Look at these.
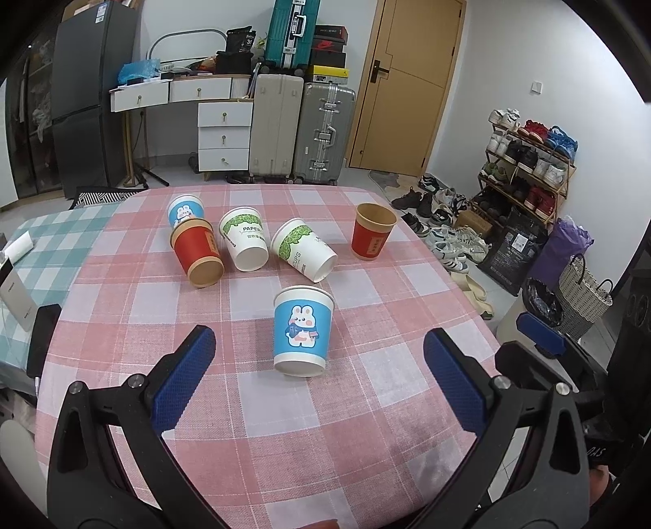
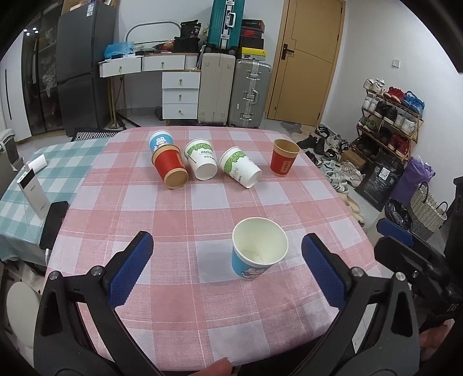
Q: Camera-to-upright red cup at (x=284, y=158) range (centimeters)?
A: 42.8 cm
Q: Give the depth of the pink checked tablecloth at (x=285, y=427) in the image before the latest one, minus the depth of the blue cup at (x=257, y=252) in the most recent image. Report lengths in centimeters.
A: -7.4 cm
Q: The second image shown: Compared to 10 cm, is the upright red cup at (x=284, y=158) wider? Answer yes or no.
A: No
